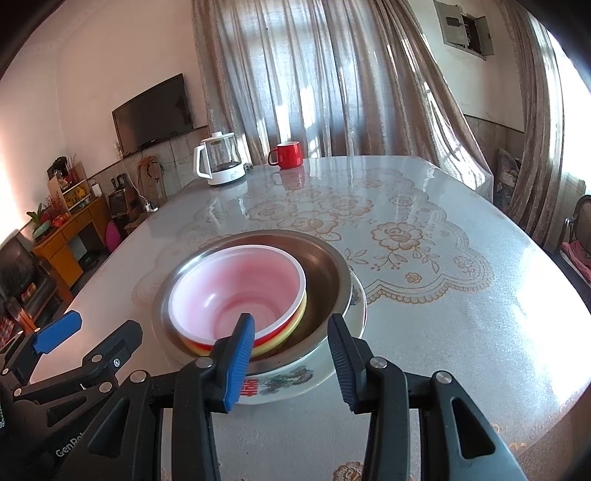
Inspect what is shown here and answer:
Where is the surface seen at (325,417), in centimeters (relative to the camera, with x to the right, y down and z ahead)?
(2.9, 12.8, 14.8)

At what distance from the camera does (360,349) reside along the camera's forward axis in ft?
0.275

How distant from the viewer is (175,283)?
0.662ft

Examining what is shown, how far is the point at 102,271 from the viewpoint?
392 millimetres

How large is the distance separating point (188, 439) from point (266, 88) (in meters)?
1.990

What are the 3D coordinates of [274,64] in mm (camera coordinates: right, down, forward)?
(-111, -1524, 1299)

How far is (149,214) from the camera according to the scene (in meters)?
1.930

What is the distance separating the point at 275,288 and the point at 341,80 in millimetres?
1832

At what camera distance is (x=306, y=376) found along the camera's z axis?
14.5cm

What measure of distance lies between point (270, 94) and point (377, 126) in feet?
2.883

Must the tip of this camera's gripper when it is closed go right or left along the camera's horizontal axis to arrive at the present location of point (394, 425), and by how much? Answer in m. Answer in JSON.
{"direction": "right", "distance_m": 0.028}

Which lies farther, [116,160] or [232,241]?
[116,160]

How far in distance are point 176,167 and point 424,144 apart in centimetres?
224.7

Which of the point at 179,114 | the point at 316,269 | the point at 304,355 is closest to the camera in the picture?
the point at 304,355

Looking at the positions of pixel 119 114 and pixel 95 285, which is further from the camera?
pixel 119 114

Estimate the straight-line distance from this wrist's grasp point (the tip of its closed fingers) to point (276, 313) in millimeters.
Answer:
87

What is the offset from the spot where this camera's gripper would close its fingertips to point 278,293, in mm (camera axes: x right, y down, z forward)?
(-11, -4, 83)

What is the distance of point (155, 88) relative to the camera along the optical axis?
1.418 metres

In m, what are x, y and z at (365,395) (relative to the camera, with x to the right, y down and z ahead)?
(0.026, 0.046, 0.064)

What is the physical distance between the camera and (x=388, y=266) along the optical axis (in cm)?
28.4

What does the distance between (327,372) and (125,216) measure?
8.949ft

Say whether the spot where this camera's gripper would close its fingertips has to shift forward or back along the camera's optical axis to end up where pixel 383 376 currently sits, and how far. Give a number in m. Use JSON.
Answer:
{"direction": "back", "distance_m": 0.064}

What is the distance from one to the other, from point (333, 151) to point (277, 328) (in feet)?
6.216

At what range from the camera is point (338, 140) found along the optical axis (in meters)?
1.671

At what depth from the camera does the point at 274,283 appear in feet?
0.701

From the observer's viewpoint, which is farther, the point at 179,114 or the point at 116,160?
the point at 116,160

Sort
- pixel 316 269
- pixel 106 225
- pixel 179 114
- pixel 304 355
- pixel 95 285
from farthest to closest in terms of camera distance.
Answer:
pixel 106 225
pixel 179 114
pixel 95 285
pixel 316 269
pixel 304 355
